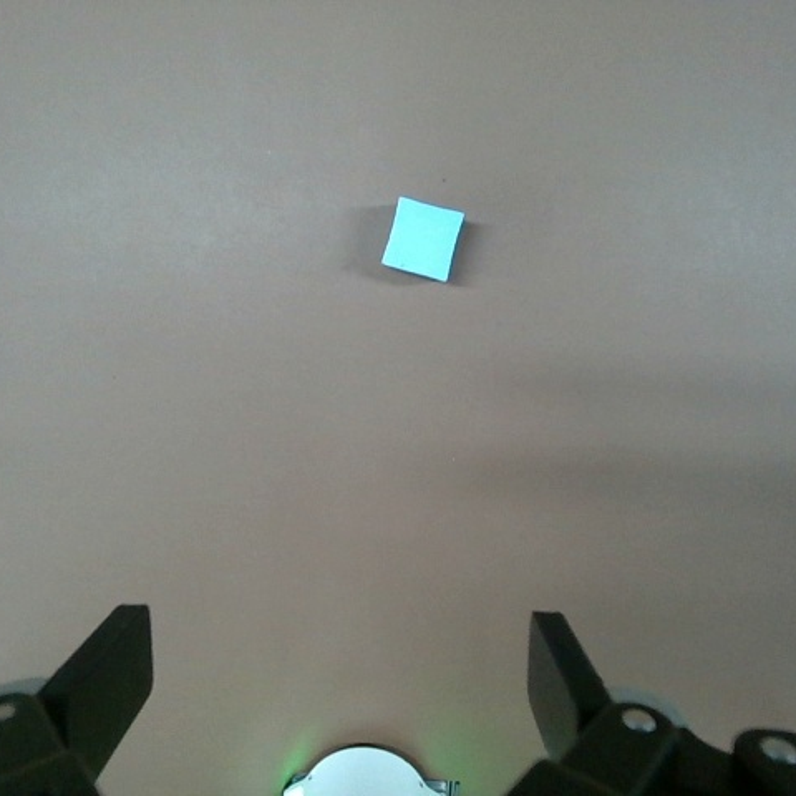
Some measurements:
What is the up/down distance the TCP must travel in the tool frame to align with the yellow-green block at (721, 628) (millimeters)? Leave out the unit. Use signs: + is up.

not in view

